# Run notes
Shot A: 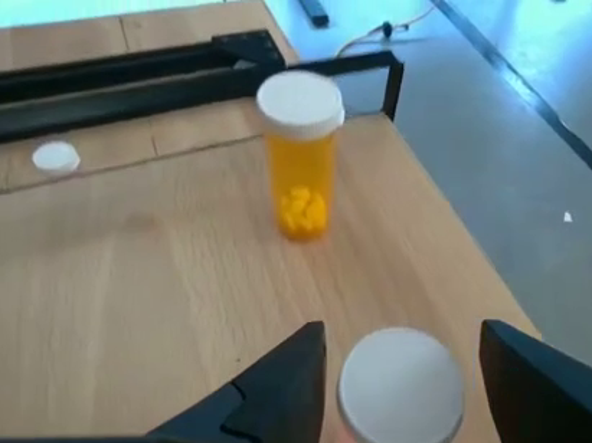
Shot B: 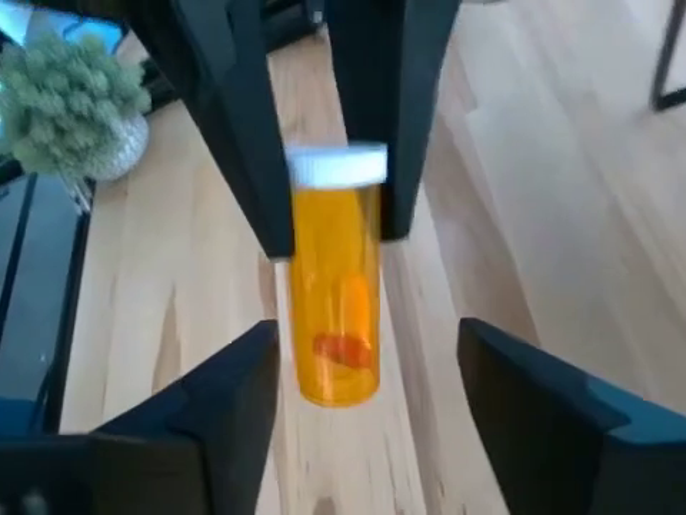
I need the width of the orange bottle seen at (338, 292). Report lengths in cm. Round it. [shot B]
That'd be about 2 centimetres.
